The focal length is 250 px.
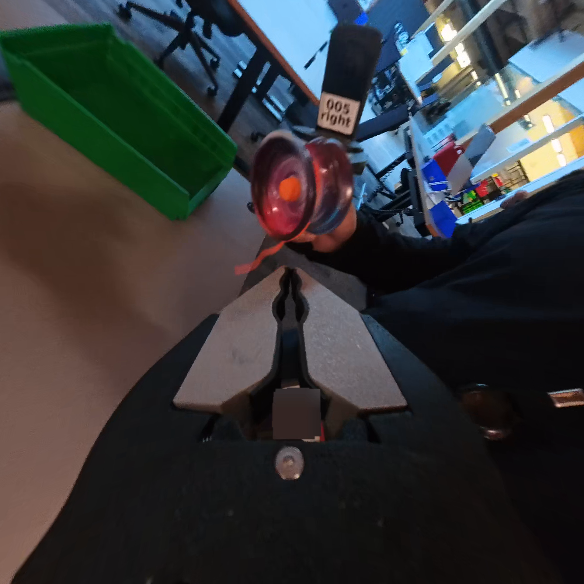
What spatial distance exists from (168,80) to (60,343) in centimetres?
51.0

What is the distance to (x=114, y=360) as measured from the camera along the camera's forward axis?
35.2 centimetres

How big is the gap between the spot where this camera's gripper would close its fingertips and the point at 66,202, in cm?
43.8

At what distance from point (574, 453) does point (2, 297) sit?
567 millimetres

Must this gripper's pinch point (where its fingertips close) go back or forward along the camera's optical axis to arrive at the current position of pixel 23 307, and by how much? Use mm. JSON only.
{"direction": "forward", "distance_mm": 160}

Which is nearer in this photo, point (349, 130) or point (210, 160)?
point (349, 130)

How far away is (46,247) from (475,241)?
0.612 m

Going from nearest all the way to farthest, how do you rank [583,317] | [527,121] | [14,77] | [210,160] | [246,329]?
[246,329] → [583,317] → [14,77] → [210,160] → [527,121]

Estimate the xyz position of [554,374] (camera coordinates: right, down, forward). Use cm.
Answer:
(19.5, 6.2, 18.3)

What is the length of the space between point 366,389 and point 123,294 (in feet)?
1.416

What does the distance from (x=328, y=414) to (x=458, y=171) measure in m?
2.622

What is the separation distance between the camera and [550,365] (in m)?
0.187

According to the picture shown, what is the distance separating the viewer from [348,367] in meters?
0.075

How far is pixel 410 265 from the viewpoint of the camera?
1.281ft

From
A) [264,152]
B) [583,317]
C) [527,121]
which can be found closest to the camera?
[264,152]

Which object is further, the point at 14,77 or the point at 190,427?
the point at 14,77

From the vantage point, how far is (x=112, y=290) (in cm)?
38.1

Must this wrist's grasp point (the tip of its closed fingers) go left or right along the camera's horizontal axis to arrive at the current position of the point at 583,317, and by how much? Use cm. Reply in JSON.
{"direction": "right", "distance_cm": 23.0}

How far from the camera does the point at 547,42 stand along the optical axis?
181.94 inches

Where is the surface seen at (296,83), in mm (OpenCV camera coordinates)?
(25, -1111, 1307)

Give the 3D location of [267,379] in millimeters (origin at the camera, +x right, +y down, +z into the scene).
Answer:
(-7, 25, 71)

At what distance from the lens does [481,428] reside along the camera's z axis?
0.184 metres

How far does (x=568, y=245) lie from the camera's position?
0.231 metres

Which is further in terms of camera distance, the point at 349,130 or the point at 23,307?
the point at 23,307

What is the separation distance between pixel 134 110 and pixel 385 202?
12.297 feet

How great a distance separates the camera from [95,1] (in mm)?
1512

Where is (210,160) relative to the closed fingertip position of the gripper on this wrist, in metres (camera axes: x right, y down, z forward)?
(-0.188, -0.291, 0.416)
